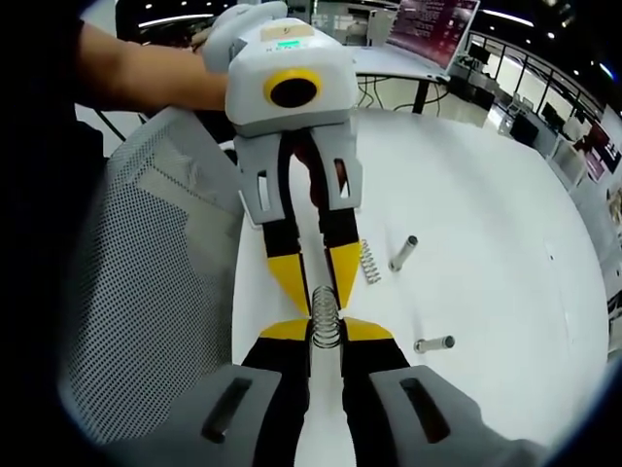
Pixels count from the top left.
depth of the spot at <491, 292>
Measure in centimeters.

Approx. 19.8cm

Checking: how far is the spot at <236, 112> from my camera right now? Measure in centimeters.

Approx. 8.2cm

I'm wondering how far the spot at <491, 292> is from the spot at <466, 102>. Measure in centimeters.

Approx. 508.7cm

